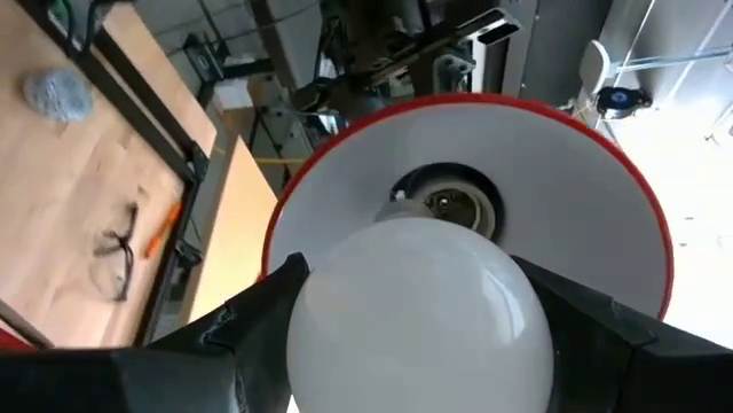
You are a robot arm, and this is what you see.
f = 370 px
The z-distance from the camera to the surface at (x=685, y=110) is 2.66 metres.
The 3D distance between the surface at (x=701, y=78) and the surface at (x=560, y=79) comes to 1.58 metres.
The difference in camera distance, the surface at (x=270, y=156) minus the surface at (x=112, y=308), is 2.94 metres.
The depth of the surface at (x=247, y=85) is 2.52 metres.
Of the surface at (x=615, y=115) and the surface at (x=560, y=79), the more remote from the camera is the surface at (x=560, y=79).
